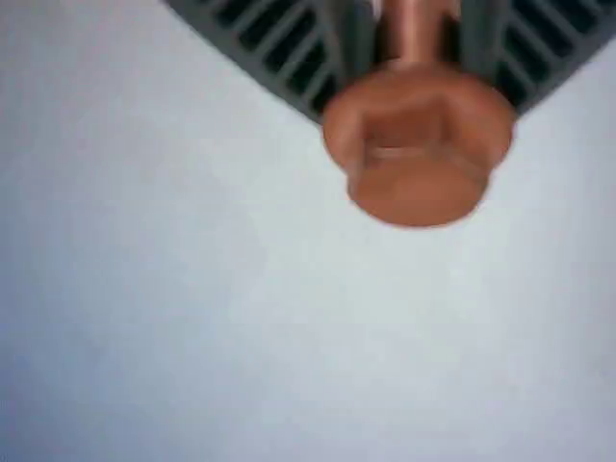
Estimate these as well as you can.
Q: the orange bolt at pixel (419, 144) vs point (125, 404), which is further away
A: point (125, 404)
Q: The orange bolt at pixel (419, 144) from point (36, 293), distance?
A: approx. 10.1 in
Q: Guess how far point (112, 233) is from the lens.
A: approx. 9.1 in
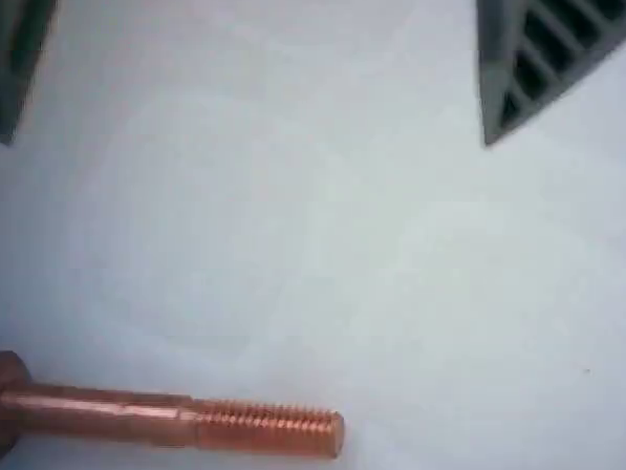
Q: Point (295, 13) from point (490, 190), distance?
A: approx. 4.6 in
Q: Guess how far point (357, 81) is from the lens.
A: approx. 8.2 in
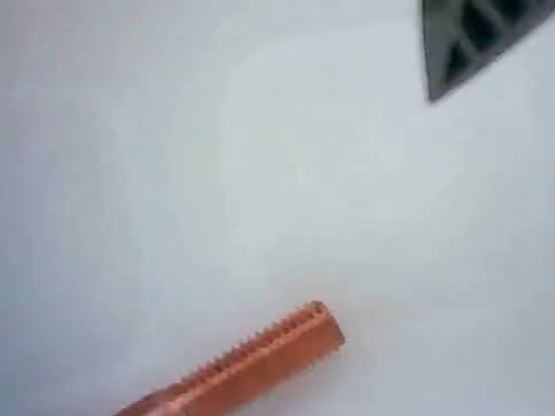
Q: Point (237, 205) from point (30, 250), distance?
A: approx. 3.6 in
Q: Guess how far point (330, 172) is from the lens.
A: approx. 8.1 in
